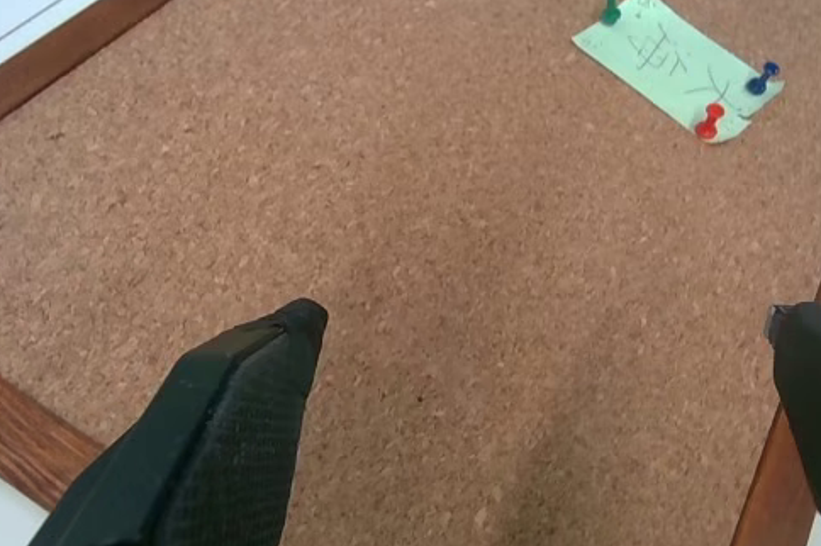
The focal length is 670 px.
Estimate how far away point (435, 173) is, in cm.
22.5
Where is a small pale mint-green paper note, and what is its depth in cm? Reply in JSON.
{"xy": [650, 50], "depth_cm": 27.0}
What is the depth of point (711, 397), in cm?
19.7
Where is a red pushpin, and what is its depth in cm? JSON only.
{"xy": [706, 129], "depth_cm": 24.8}
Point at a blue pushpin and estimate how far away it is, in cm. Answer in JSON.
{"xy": [770, 70], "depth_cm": 25.7}
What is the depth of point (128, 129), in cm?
21.7
